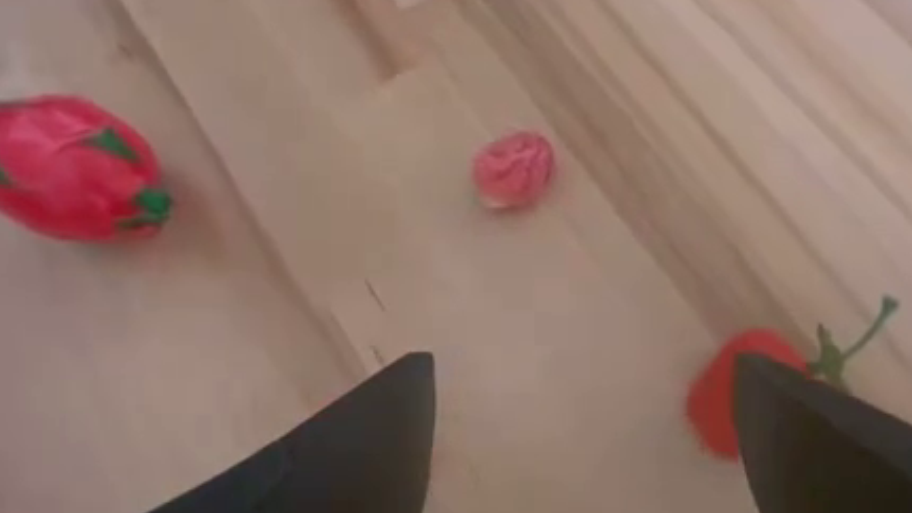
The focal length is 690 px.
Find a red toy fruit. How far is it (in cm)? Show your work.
Location: (56, 160)
Edges: (65, 96), (65, 238)
Apparent size = 238 − 96 = 142 px
Physical size ≈ 4.8 cm
Depth = focal length × physical size / apparent size = 690 × 4.8 / 142 = 23.3 cm
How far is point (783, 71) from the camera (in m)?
0.28
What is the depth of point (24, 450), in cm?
23.2
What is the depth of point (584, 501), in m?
0.23
